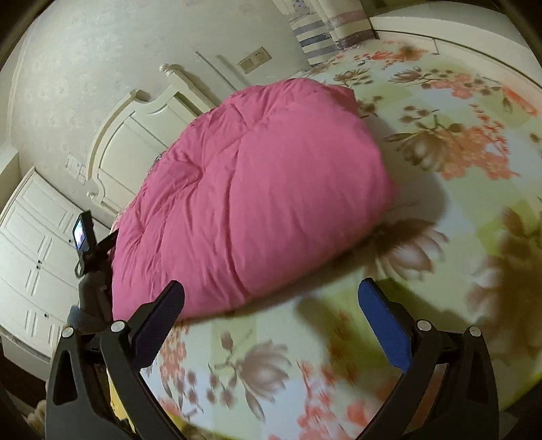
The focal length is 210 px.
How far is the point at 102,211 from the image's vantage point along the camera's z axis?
1749mm

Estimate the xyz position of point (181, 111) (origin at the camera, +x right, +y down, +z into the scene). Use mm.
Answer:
(-550, -680, 1050)

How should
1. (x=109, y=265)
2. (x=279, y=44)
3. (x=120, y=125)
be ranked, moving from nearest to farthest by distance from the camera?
1. (x=109, y=265)
2. (x=279, y=44)
3. (x=120, y=125)

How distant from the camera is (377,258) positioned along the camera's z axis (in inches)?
4.70

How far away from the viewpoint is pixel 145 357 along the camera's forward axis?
0.195ft

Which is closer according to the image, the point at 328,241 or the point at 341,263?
the point at 328,241

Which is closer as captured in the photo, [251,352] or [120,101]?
[251,352]

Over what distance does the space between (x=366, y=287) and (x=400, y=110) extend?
0.614 feet

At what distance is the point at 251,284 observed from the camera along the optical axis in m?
0.13

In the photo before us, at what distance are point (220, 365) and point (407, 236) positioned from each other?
181 mm

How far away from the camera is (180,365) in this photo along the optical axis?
0.588ft

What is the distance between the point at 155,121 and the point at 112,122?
14.28 inches

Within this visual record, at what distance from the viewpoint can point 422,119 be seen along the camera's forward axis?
0.14 m

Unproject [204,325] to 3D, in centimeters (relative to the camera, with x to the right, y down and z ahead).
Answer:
(-6.9, 10.4, 18.8)

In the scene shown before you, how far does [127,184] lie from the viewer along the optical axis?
1.45 m

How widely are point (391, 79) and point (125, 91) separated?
1478mm

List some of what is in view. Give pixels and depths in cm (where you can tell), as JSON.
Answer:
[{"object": "garment", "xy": [257, 203]}, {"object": "bedspread", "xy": [440, 152], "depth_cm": 11.8}]

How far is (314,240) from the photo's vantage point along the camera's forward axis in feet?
0.36
